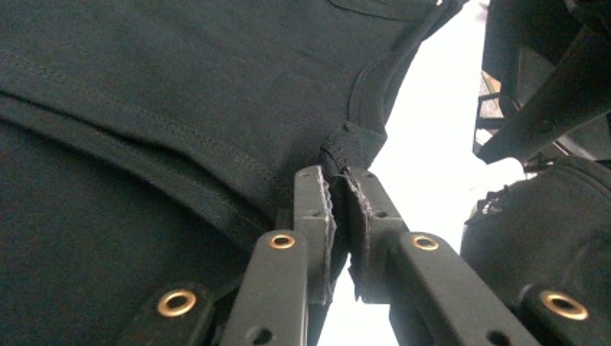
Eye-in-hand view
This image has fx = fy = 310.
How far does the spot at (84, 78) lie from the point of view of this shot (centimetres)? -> Roughly 12.9 centimetres.
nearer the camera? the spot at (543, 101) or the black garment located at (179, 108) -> The nearer one is the black garment located at (179, 108).
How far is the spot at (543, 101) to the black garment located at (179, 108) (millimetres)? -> Around 479 millimetres, point to point.
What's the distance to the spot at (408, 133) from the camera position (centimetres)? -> About 19.6 centimetres from the camera.
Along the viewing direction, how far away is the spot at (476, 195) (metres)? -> Close to 0.310 metres.
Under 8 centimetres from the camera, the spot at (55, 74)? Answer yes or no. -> no
